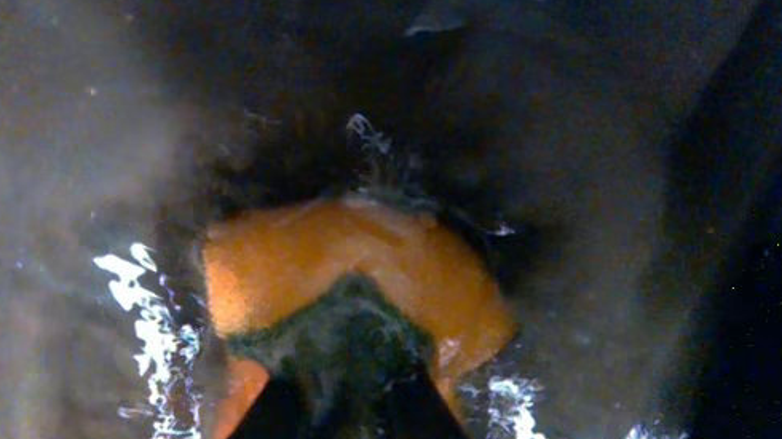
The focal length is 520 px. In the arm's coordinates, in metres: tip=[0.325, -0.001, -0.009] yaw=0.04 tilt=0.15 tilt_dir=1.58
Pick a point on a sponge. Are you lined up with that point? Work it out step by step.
Sponge: at (313, 264)
Going straight down, the gripper lands at: (344, 359)
Offset right in the picture ≈ -0.005 m
Offset up in the picture ≈ 0.025 m
Picture right, in the arm's axes = (cos(yaw), sin(yaw)) = (cos(0.04), sin(0.04)) = (0.999, 0.040)
Picture up, in the arm's axes = (-sin(yaw), cos(yaw)) = (-0.040, 0.999)
Move = offset right × picture right + offset up × picture up = -0.005 × (0.999, 0.040) + 0.025 × (-0.040, 0.999) = (-0.006, 0.025) m
Goal = tip + move = (0.325, -0.001) + (-0.006, 0.025) = (0.319, 0.024) m
Length of the move = √((-0.006)² + 0.025²) = 0.026 m
Lined up (within 0.02 m)? 0.026 ≥ 0.02, so no
